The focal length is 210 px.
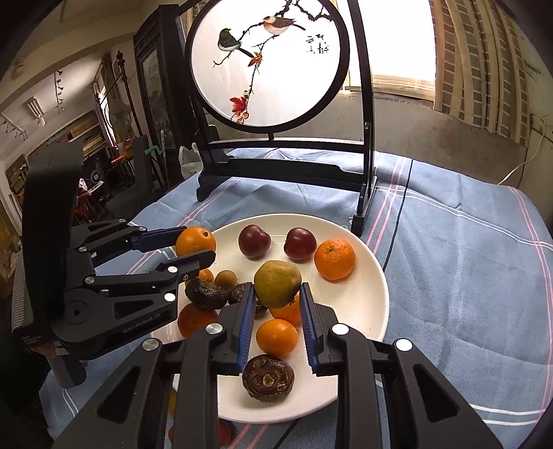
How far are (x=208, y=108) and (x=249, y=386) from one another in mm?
436

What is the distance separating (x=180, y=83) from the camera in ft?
3.559

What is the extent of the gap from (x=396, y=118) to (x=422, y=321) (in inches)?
35.18

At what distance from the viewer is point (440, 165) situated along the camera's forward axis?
0.719 metres

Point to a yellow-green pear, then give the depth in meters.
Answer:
[277,283], 0.110 meters

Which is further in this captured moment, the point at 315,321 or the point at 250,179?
the point at 250,179

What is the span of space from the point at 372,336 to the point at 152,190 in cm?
209.5

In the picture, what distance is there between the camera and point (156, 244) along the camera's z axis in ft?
0.567

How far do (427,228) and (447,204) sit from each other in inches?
3.89

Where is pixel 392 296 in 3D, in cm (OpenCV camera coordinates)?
(12.8, 6.9, 20.7)

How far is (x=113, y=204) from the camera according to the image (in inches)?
59.12

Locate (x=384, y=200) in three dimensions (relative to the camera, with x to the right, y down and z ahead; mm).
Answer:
(187, -60, 339)

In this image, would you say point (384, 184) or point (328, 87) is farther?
point (384, 184)

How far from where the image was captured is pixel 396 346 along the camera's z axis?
6.2cm

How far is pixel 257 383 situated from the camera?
0.139m

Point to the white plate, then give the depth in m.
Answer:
(363,294), 0.202 m

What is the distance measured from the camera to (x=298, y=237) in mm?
248

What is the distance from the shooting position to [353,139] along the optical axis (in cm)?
92.2

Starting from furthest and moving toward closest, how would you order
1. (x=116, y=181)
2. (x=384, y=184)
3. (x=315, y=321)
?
1. (x=116, y=181)
2. (x=384, y=184)
3. (x=315, y=321)
